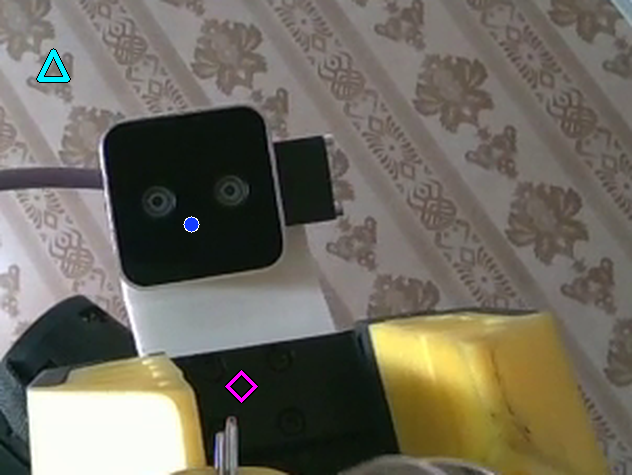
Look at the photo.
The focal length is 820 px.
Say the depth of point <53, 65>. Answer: 71.0 centimetres
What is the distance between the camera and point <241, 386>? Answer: 18.6 centimetres
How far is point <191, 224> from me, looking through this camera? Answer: 19.9 centimetres
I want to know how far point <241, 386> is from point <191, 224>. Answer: 4.1 centimetres
